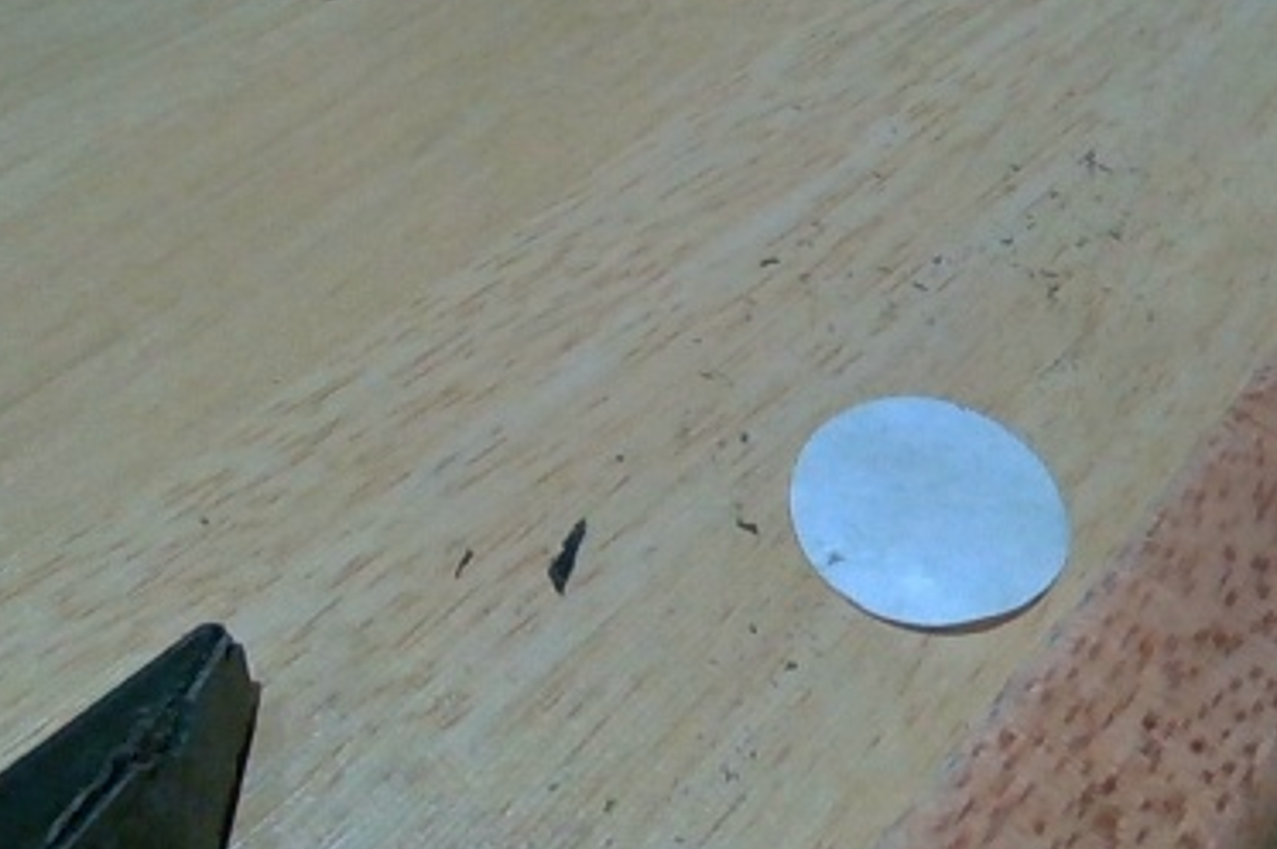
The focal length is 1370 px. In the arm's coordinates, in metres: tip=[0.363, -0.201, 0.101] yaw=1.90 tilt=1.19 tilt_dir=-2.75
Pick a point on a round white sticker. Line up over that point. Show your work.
Round white sticker: pixel (932, 508)
Where the gripper would land: (797, 723)
Gap right in the image ≈ 0.013 m
Gap up in the image ≈ 0.021 m
Image right, in the arm's axes = (cos(yaw), sin(yaw)) = (cos(1.90), sin(1.90)) = (-0.323, 0.946)
Image up, in the arm's axes = (-sin(yaw), cos(yaw)) = (-0.946, -0.323)
Move = gap right × image right + gap up × image up = 0.013 × (-0.323, 0.946) + 0.021 × (-0.946, -0.323) = (-0.024, 0.006) m
Goal = tip + move = (0.363, -0.201) + (-0.024, 0.006) = (0.339, -0.195) m
Length of the move = √((-0.024)² + 0.006²) = 0.025 m
Already lined up (within 0.02 m)? 0.025 ≥ 0.02, so no
